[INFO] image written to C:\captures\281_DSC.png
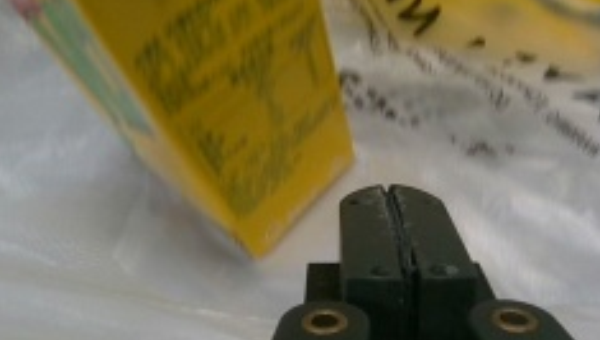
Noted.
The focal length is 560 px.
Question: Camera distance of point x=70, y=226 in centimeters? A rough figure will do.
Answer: Approximately 18 centimetres.

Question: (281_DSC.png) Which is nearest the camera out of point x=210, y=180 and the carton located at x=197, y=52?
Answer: The carton located at x=197, y=52.

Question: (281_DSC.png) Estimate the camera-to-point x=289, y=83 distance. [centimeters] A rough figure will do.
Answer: Approximately 12 centimetres.

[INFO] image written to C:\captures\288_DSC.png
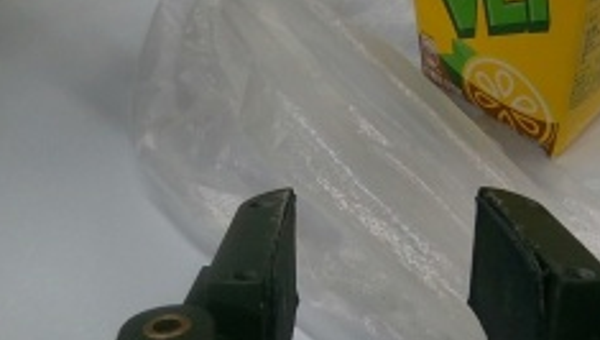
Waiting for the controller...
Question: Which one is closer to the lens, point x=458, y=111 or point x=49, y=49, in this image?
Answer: Point x=458, y=111.

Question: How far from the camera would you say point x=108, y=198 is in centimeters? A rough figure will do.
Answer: Approximately 23 centimetres.

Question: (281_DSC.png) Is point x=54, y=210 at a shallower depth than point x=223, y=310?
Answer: Nope.

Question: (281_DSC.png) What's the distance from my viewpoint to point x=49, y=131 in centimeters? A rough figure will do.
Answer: Approximately 20 centimetres.

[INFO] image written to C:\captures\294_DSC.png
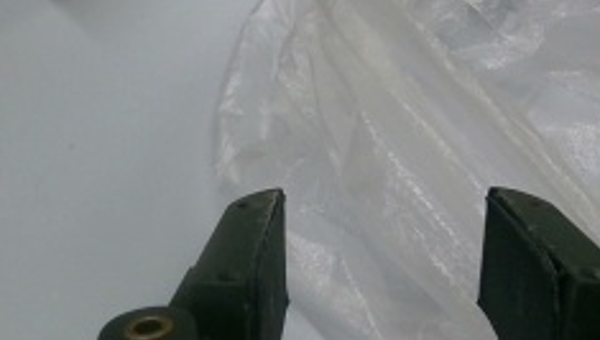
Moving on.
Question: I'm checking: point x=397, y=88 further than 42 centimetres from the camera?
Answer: Nope.

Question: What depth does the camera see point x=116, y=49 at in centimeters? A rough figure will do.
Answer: Approximately 29 centimetres.

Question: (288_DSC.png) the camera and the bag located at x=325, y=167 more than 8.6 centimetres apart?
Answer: Yep.

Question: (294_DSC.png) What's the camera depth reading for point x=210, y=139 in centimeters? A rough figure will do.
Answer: Approximately 24 centimetres.

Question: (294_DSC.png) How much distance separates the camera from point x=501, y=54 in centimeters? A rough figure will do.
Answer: Approximately 22 centimetres.

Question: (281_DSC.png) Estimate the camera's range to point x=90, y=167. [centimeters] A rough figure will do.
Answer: Approximately 19 centimetres.

